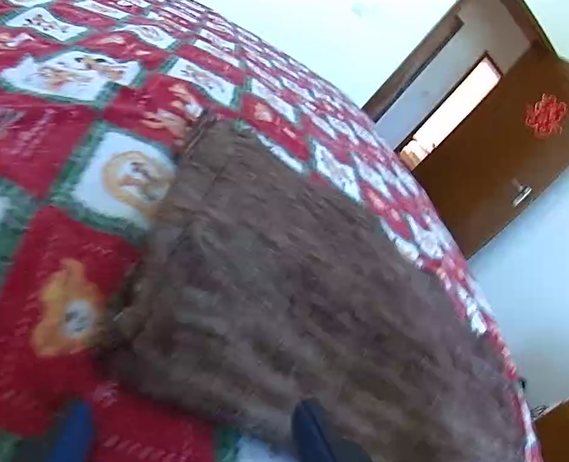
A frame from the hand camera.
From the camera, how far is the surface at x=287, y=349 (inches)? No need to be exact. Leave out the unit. 7
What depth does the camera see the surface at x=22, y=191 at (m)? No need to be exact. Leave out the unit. 0.14
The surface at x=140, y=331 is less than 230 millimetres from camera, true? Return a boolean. true
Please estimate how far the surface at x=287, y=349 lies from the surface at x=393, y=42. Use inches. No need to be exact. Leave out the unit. 97
